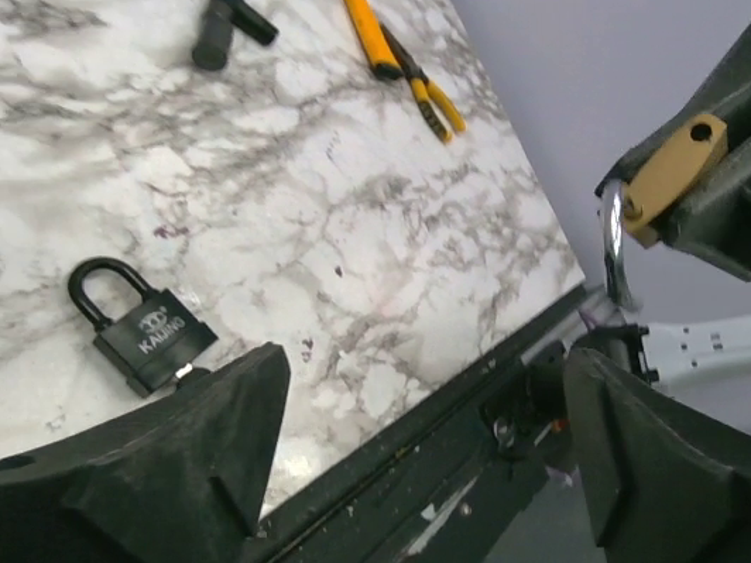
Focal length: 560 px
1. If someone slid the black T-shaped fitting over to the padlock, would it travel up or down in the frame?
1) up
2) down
2
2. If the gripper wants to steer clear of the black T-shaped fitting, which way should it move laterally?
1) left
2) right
2
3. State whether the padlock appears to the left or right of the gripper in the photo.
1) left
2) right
1
